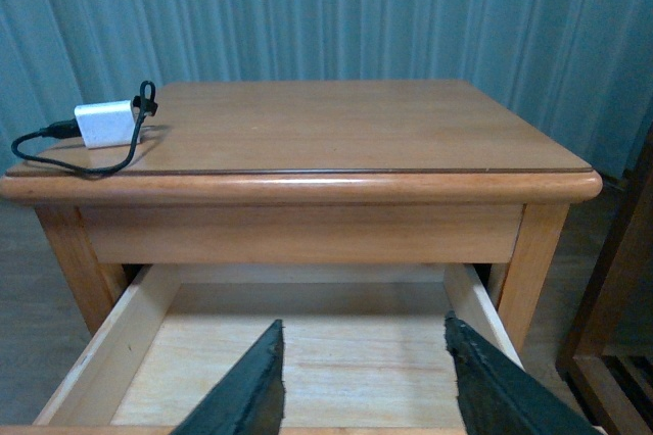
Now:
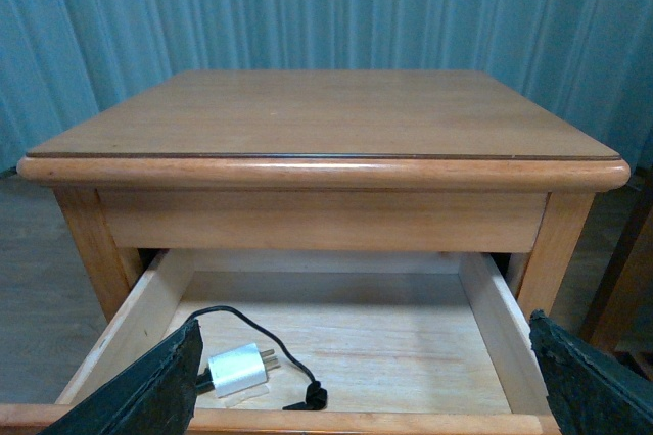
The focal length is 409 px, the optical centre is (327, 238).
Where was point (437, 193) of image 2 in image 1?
[415, 206]
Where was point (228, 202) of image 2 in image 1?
[209, 218]
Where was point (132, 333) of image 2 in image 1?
[115, 349]
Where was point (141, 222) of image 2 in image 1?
[123, 238]
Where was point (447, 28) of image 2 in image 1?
[434, 36]
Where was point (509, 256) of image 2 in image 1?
[490, 266]
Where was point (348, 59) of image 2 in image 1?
[338, 68]
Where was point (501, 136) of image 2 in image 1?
[478, 148]
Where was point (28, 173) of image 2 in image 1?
[7, 192]
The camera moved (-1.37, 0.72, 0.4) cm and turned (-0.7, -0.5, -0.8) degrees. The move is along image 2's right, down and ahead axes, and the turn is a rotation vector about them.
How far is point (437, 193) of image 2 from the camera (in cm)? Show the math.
In image 1: (415, 206)
Lens distortion: small
With the camera's turn undone = (415, 206) rotated by (0.7, 0.5, 0.8) degrees = (419, 202)
Parallax in x = 419 - 437 = -18 px
Pixels from centre = 419 - 327 = 92 px
Depth = (focal length * move right - pixels from centre * move ahead) / parallax = (409 * (-1.37) - 92 * 0.4) / (-18) = (-560.33 - 36.8) / (-18) = -597.13 / (-18) = 33.2 cm
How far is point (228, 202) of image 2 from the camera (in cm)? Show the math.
In image 1: (209, 218)
Lens distortion: small
With the camera's turn undone = (209, 218) rotated by (0.7, 0.5, 0.8) degrees = (213, 211)
Parallax in x = 213 - 228 = -15 px
Pixels from centre = 213 - 327 = -114 px
Depth = (focal length * move right - pixels from centre * move ahead) / parallax = (409 * (-1.37) - (-114) * 0.4) / (-15) = (-560.33 - (-45.6)) / (-15) = -514.73 / (-15) = 34.3 cm
